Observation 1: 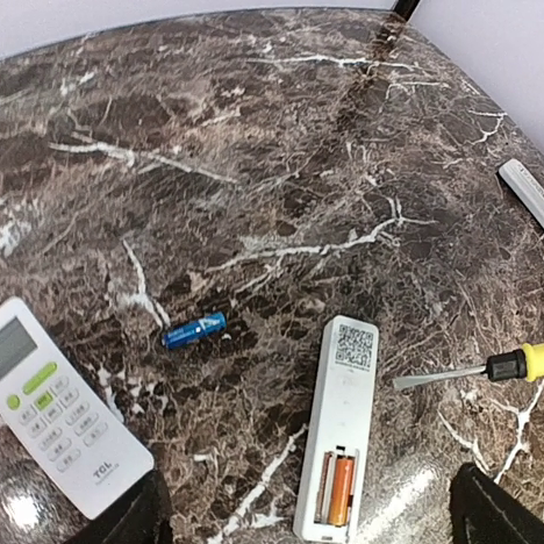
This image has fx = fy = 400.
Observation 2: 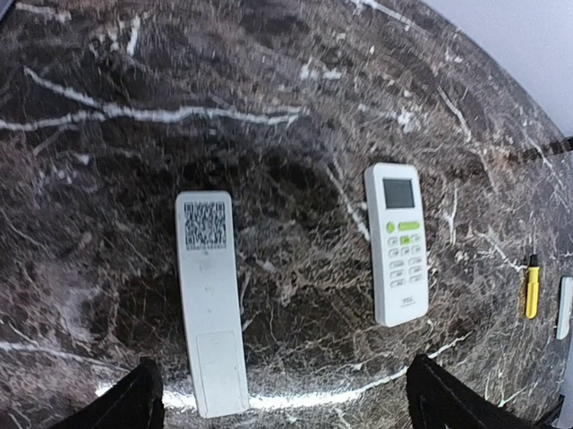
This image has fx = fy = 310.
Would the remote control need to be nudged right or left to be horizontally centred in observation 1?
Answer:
right
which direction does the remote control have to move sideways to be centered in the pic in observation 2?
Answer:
left
